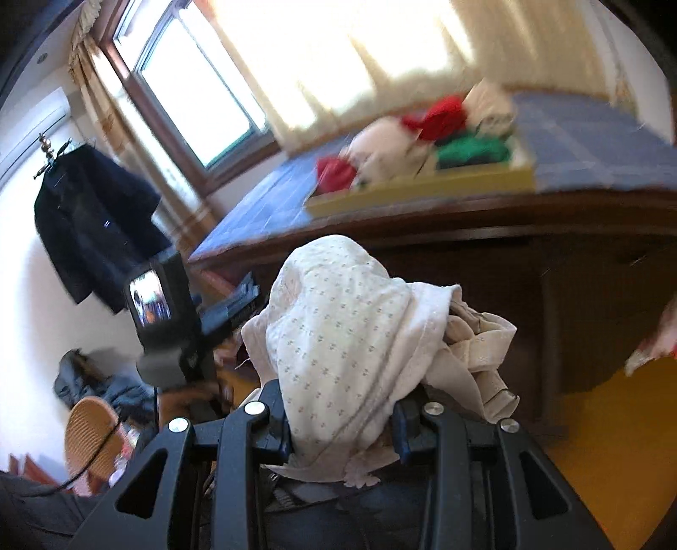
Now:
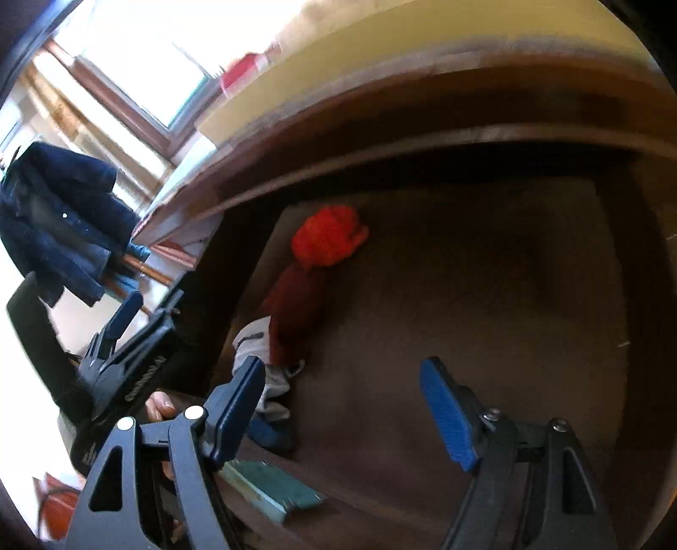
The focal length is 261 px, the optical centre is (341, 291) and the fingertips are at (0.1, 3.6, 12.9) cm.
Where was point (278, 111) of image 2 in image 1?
[353, 214]
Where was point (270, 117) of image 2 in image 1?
[346, 215]
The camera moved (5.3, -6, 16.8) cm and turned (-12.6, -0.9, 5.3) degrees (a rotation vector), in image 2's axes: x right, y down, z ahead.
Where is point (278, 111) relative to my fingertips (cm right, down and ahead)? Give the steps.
In image 1: (353, 214)
Lens distortion: too large to triangulate
Depth ≈ 12.8 cm
Right of the camera ≈ -3.8 cm
Down from the camera ≈ -10.9 cm
Offset = (right, down, depth) − fingertips = (-3.8, -10.9, 12.8) − (0.1, 3.6, 12.9) = (-3.9, -14.5, -0.1) cm
Between the fingers? no
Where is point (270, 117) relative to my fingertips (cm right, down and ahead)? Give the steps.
In image 1: (346, 215)
Lens distortion: too large to triangulate
Depth ≈ 13.2 cm
Right of the camera ≈ -4.4 cm
Down from the camera ≈ -10.9 cm
Offset = (right, down, depth) − fingertips = (-4.4, -10.9, 13.2) − (0.1, 3.6, 12.9) = (-4.5, -14.5, 0.3) cm
Between the fingers? no
